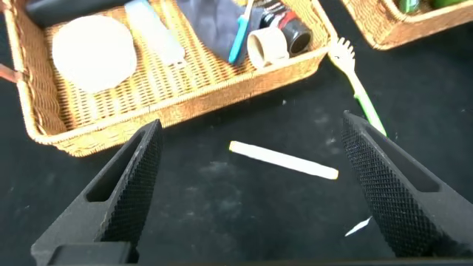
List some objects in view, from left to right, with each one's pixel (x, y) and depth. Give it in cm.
1. wicker basket: [57, 113], 31.9 cm
2. white ball: [94, 53], 31.6 cm
3. dark gray cloth: [215, 23], 35.3 cm
4. blue toothbrush: [243, 21], 35.6 cm
5. black can: [298, 35], 34.0 cm
6. white stick: [310, 168], 32.7 cm
7. wicker basket: [381, 23], 37.9 cm

